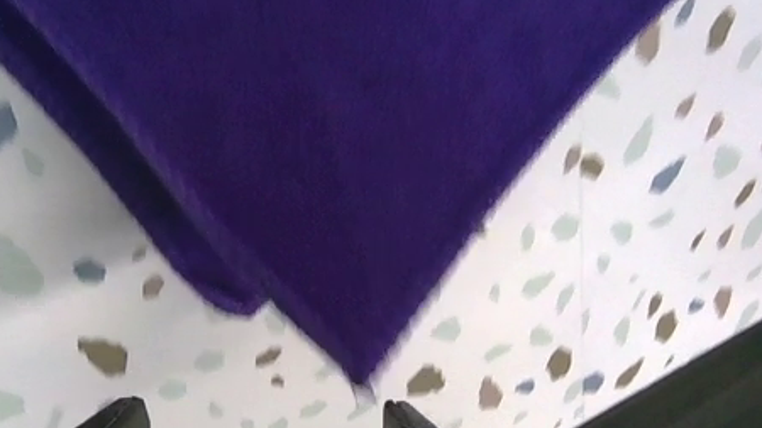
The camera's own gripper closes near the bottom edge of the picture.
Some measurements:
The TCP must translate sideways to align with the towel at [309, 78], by 1.2 cm right.
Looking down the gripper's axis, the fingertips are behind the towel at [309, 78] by 9.8 cm.
